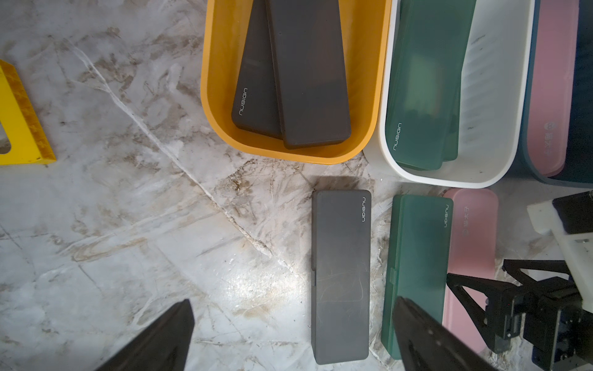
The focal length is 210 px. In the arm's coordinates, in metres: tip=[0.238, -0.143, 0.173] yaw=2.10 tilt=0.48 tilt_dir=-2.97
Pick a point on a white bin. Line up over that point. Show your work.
White bin: at (499, 45)
Spot straight below the gripper: (269, 233)
Error right in the image ≈ 0.262 m
Error up in the image ≈ 0.206 m
Image right, in the arm's axes = (cos(yaw), sin(yaw)) = (cos(2.10), sin(2.10)) = (-0.505, 0.863)
Image up, in the arm's axes = (-sin(yaw), cos(yaw)) = (-0.863, -0.505)
Move = error right × image right + error up × image up = 0.262 × (-0.505, 0.863) + 0.206 × (-0.863, -0.505) = (-0.310, 0.122) m
Target = tip + move = (0.238, -0.143) + (-0.310, 0.122) = (-0.072, -0.021) m
Length of the move = √((-0.310)² + 0.122²) = 0.333 m
Lined up before the move (within 0.02 m)? 0.333 ≥ 0.02, so no
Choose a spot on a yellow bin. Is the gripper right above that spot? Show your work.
Yellow bin: at (363, 14)
Spot straight below the gripper: (269, 233)
Error right in the image ≈ 0.105 m
Error up in the image ≈ 0.235 m
Image right, in the arm's axes = (cos(yaw), sin(yaw)) = (cos(2.10), sin(2.10)) = (-0.505, 0.863)
Image up, in the arm's axes = (-sin(yaw), cos(yaw)) = (-0.863, -0.505)
Move = error right × image right + error up × image up = 0.105 × (-0.505, 0.863) + 0.235 × (-0.863, -0.505) = (-0.256, -0.028) m
Target = tip + move = (0.238, -0.143) + (-0.256, -0.028) = (-0.018, -0.171) m
Length of the move = √((-0.256)² + (-0.028)²) = 0.258 m
Lined up (within 0.02 m)? 0.258 ≥ 0.02, so no
